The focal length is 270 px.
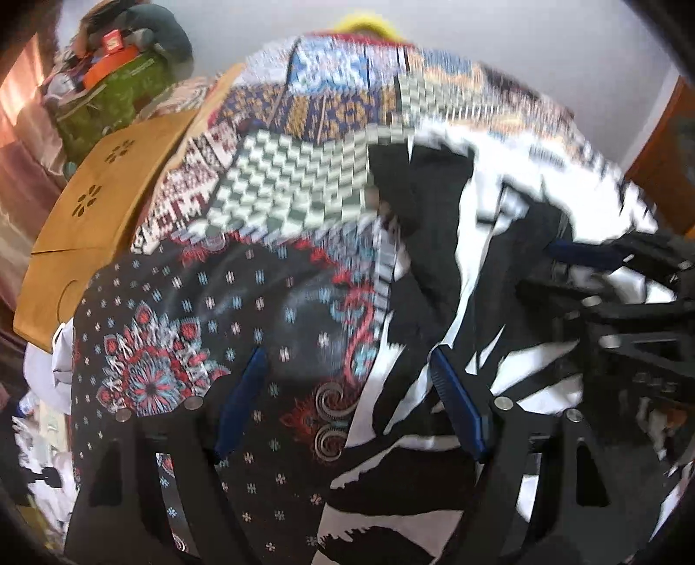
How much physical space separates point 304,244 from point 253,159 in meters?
0.179

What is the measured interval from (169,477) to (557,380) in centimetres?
22.0

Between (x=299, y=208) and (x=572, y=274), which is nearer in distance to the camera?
(x=572, y=274)

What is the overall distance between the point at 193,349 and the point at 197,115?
461mm

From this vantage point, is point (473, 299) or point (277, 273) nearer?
point (473, 299)

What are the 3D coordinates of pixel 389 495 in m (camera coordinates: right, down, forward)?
(0.018, 0.094, 0.088)

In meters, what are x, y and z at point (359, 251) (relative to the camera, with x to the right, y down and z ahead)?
(0.007, -0.018, 0.167)

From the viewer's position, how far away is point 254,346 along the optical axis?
0.466 ft

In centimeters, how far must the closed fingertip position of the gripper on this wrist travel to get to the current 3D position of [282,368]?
3.8

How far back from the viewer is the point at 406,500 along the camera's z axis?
0.084 metres

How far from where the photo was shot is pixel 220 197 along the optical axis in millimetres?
247

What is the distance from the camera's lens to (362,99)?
0.333m

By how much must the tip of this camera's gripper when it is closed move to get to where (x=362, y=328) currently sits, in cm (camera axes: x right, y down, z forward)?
(0.8, -0.9, 1.1)

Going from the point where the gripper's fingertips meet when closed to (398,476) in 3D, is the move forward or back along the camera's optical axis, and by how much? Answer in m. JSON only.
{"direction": "back", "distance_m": 0.037}

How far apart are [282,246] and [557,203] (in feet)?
0.693

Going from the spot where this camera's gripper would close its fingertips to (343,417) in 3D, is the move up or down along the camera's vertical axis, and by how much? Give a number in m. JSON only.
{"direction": "down", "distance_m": 0.035}

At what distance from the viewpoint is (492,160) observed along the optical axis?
173 millimetres

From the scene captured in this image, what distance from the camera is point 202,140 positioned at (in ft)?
0.854

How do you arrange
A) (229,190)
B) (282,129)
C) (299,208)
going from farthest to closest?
1. (282,129)
2. (229,190)
3. (299,208)

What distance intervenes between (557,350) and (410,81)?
408 mm

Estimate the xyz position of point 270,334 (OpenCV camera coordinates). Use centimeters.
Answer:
(-4.4, 3.0, 14.4)

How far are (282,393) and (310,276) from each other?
0.232ft

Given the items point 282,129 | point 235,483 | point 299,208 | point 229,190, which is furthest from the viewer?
point 282,129

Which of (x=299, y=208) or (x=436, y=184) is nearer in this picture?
(x=436, y=184)

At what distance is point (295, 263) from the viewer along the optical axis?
16.9 cm

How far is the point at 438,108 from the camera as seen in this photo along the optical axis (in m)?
0.316

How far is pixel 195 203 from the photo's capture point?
0.767ft
